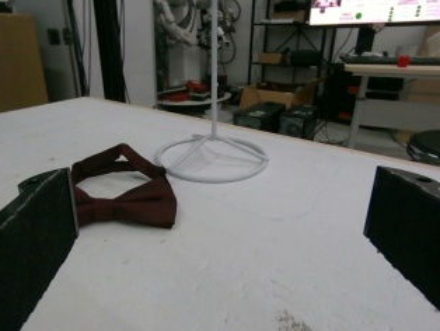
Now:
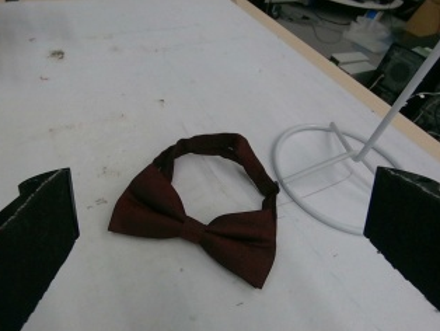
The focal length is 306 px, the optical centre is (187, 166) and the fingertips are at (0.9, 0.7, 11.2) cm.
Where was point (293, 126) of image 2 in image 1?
[165, 145]
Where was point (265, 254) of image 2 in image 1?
[168, 202]
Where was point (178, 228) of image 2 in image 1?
[91, 209]
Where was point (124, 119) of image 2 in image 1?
[19, 176]
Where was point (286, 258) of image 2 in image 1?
[188, 207]
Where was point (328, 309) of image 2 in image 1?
[231, 221]
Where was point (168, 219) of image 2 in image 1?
[80, 206]
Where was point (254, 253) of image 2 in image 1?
[158, 202]
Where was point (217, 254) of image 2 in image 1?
[130, 215]
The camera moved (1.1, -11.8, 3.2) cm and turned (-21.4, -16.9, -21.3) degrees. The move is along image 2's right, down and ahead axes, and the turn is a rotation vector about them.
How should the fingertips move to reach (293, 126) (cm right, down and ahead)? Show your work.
Same point in image 1: (165, 145)
Lens distortion: small
Corrected for the turn = (165, 145) rotated by (21.4, 16.9, 21.3) degrees = (292, 31)
Shift in y = 31 - 126 = -95 px
Pixels from centre = 31 - 166 = -135 px
Depth = (focal length * move down - pixels from centre * move ahead) / shift = (306 * (-11.8) - (-135) * 3.2) / (-95) = (-3610.8 - (-432)) / (-95) = -3178.8 / (-95) = 33.5 cm
Right of the camera = (x - centre x) * depth / focal length = (293 - 187) * 33.5 / 306 = 11.6 cm
Down from the camera = (y - centre y) * depth / focal length = (126 - 166) * 33.5 / 306 = -4.4 cm
Offset = (right, down, depth) - fingertips = (11.6, -4.4, 33.5) - (0.9, 0.7, 11.2) = (10.7, -5.1, 22.3) cm
Between the fingers? no
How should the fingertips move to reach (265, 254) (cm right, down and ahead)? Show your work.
Same point in image 1: (168, 202)
Lens distortion: small
Corrected for the turn = (168, 202) rotated by (21.4, 16.9, 21.3) degrees = (269, 95)
Shift in y = 95 - 254 = -159 px
Pixels from centre = 95 - 166 = -71 px
Depth = (focal length * move down - pixels from centre * move ahead) / shift = (306 * (-11.8) - (-71) * 3.2) / (-159) = (-3610.8 - (-227.2)) / (-159) = -3383.6 / (-159) = 21.3 cm
Right of the camera = (x - centre x) * depth / focal length = (265 - 187) * 21.3 / 306 = 5.4 cm
Down from the camera = (y - centre y) * depth / focal length = (254 - 166) * 21.3 / 306 = 6.1 cm
Offset = (right, down, depth) - fingertips = (5.4, 6.1, 21.3) - (0.9, 0.7, 11.2) = (4.5, 5.4, 10.1) cm
Between the fingers? no
